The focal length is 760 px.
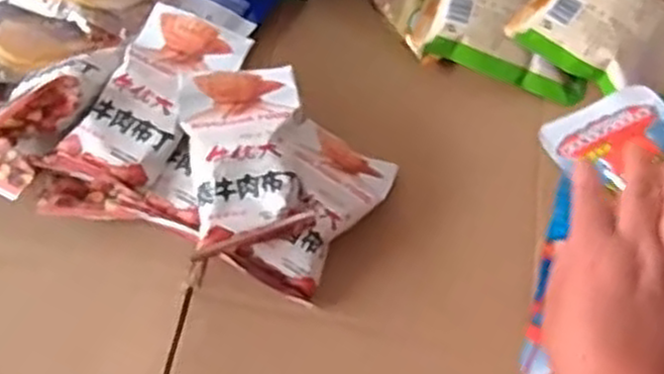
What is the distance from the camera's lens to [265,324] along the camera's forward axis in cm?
50.6

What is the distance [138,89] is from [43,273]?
0.14 meters

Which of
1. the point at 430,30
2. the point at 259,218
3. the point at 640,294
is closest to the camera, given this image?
the point at 640,294

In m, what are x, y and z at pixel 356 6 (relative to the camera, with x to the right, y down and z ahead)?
(0.021, -0.148, 0.613)

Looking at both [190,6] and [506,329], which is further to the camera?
[190,6]

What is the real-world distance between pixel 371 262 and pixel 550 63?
21.4 centimetres

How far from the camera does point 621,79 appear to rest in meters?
0.55

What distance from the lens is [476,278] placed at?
518 millimetres

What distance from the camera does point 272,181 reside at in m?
0.49

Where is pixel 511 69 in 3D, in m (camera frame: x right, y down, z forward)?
(0.141, -0.092, 0.581)

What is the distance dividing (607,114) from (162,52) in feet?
1.07

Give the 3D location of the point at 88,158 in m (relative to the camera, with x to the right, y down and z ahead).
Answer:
(-0.157, -0.020, 0.516)

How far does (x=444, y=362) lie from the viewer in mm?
493

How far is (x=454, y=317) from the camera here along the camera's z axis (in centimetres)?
50.6

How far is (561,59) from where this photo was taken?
0.56 meters

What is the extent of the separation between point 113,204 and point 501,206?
0.27 metres

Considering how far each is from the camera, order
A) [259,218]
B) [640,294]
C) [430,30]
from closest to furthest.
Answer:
[640,294], [259,218], [430,30]

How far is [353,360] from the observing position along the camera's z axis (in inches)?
19.50

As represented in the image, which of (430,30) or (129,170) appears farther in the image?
(430,30)

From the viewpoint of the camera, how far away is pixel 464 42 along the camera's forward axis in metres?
0.57

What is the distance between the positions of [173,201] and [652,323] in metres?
0.30

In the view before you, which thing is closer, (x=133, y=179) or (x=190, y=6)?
(x=133, y=179)

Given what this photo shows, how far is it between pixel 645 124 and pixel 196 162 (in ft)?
1.03
